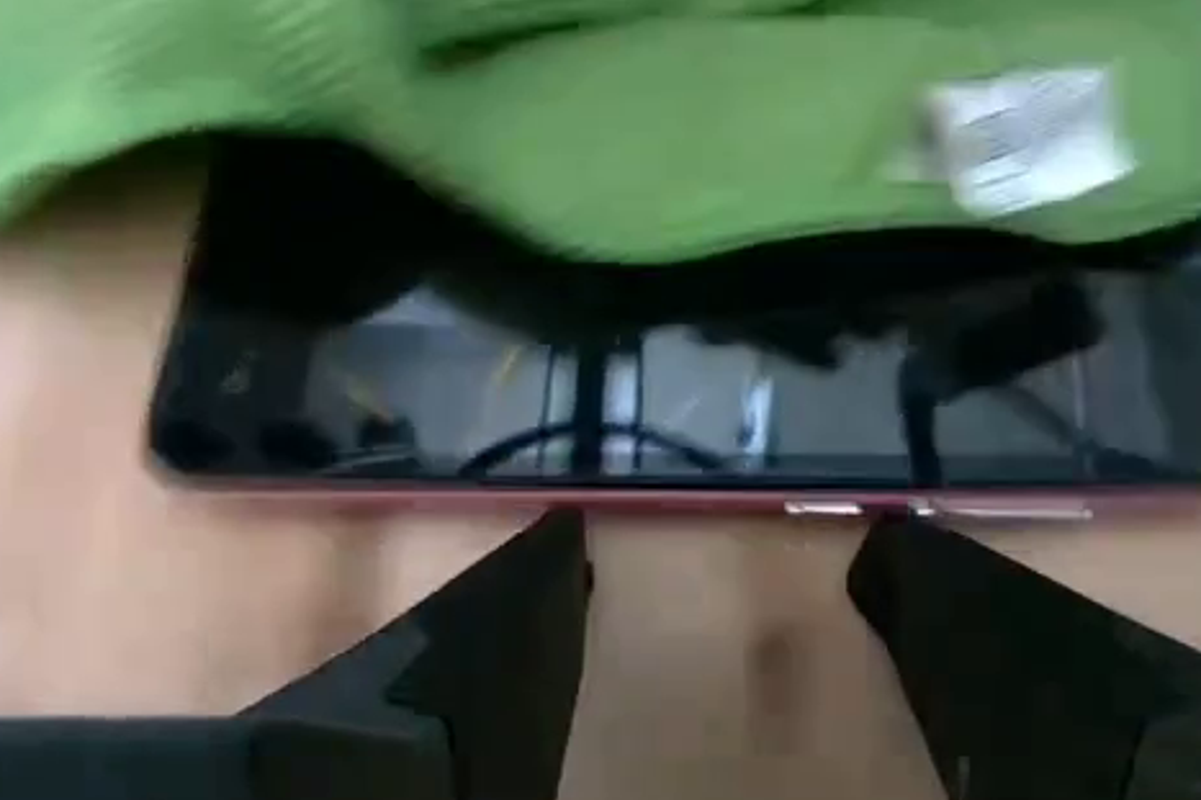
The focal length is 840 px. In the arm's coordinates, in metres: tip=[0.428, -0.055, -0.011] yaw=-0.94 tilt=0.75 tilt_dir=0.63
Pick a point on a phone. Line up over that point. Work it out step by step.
Phone: pixel (713, 381)
Spot straight below the gripper: (745, 549)
Gap right in the image ≈ -0.004 m
Gap up in the image ≈ 0.020 m
Image right, in the arm's axes = (cos(yaw), sin(yaw)) = (cos(-0.94), sin(-0.94)) = (0.590, -0.808)
Image up, in the arm's axes = (-sin(yaw), cos(yaw)) = (0.808, 0.590)
Move = gap right × image right + gap up × image up = -0.004 × (0.590, -0.808) + 0.020 × (0.808, 0.590) = (0.014, 0.015) m
Goal = tip + move = (0.428, -0.055) + (0.014, 0.015) = (0.442, -0.040) m
Distance to move = √(0.014² + 0.015²) = 0.021 m
Already lined up (within 0.02 m)? 0.021 ≥ 0.02, so no
